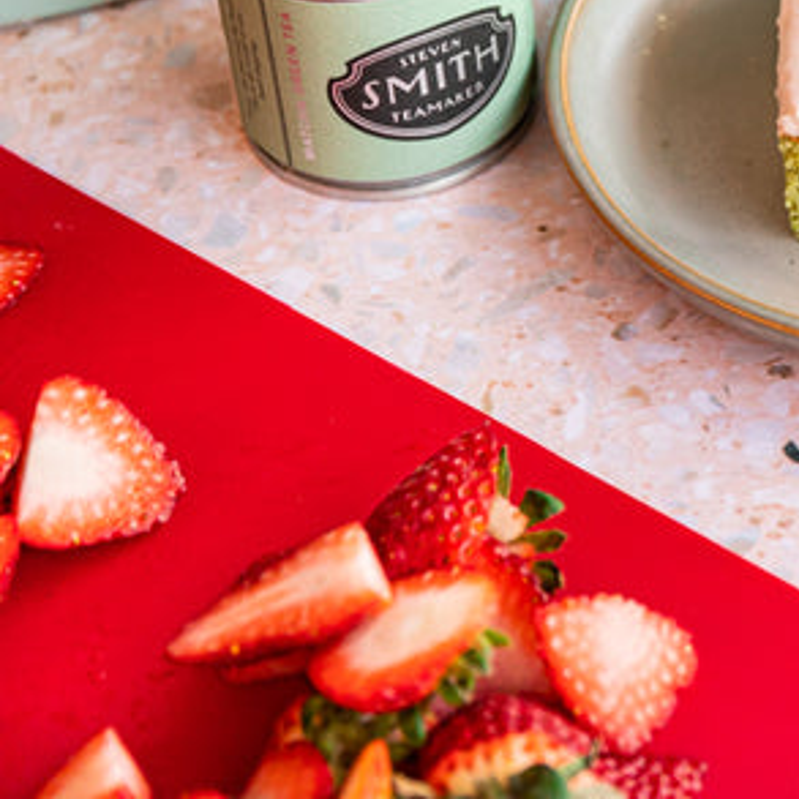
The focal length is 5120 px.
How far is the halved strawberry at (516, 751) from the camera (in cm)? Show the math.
Edges: (421, 751), (594, 750)
Actual size ≈ 3.0 cm
Size in pixels = √((594 − 421)² + (751 − 750)²) = 173 px
Distance from the camera = focal length × actual size / size in pixels = 5120 × 3.0 / 173 = 88.8 cm
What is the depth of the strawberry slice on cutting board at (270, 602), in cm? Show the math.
Edges: (170, 658), (372, 544)
Actual size ≈ 4.1 cm
Size in pixels = √((372 − 170)² + (658 − 544)²) = 232 px
Distance from the camera = focal length × actual size / size in pixels = 5120 × 4.1 / 232 = 90.5 cm
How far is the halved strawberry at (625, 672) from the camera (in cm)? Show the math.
Edges: (539, 659), (698, 659)
Actual size ≈ 2.8 cm
Size in pixels = 698 − 539 = 159 px
Distance from the camera = focal length × actual size / size in pixels = 5120 × 2.8 / 159 = 90.2 cm
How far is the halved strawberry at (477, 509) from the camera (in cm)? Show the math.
Edges: (371, 512), (564, 512)
Actual size ≈ 3.5 cm
Size in pixels = 564 − 371 = 193 px
Distance from the camera = focal length × actual size / size in pixels = 5120 × 3.5 / 193 = 92.8 cm
